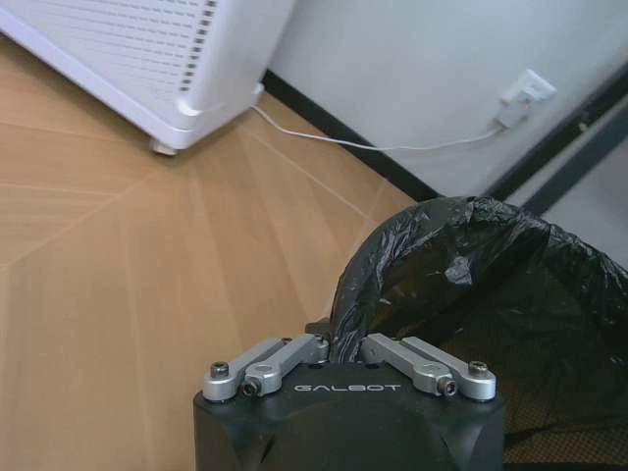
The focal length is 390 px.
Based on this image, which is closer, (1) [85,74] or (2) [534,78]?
(1) [85,74]

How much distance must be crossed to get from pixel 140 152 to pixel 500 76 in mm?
829

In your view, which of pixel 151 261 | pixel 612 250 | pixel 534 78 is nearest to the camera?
pixel 151 261

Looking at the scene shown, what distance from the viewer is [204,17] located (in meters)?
0.55

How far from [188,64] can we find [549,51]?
0.79 metres

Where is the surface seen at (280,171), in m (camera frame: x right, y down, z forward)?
(-0.082, -0.162, 0.913)

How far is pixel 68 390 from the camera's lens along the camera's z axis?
0.44 meters

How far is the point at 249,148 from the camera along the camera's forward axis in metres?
0.91

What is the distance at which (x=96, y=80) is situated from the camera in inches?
25.92

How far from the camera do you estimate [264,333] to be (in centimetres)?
61.5

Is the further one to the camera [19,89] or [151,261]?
[19,89]

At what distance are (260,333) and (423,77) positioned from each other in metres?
0.76

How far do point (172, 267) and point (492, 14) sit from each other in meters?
0.87

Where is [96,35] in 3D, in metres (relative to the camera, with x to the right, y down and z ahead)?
(-0.348, -0.326, 0.612)

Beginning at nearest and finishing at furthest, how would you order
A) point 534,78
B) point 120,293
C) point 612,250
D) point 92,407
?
point 92,407
point 120,293
point 534,78
point 612,250

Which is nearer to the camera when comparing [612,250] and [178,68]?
[178,68]

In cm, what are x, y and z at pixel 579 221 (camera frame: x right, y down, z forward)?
(71.9, -5.1, 104.1)

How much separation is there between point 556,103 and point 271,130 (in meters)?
0.69

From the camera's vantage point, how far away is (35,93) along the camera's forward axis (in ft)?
2.27

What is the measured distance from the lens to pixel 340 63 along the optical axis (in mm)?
1024

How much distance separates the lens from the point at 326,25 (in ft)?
3.24

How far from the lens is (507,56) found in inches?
35.11

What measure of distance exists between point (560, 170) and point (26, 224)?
2.928ft
